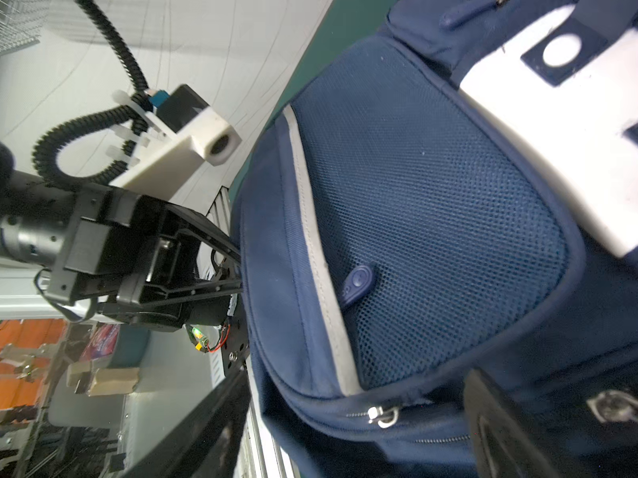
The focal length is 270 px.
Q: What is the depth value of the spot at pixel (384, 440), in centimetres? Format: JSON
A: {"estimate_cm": 12.9}
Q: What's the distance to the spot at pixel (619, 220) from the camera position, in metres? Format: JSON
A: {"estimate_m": 0.084}
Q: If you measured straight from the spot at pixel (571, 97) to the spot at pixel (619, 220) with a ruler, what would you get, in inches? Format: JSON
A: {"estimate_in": 2.1}
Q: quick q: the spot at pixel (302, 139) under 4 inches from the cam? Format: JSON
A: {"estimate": false}
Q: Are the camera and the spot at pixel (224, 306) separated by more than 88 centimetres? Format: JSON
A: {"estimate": false}
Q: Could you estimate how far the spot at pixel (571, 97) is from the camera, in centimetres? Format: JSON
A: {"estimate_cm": 10.1}
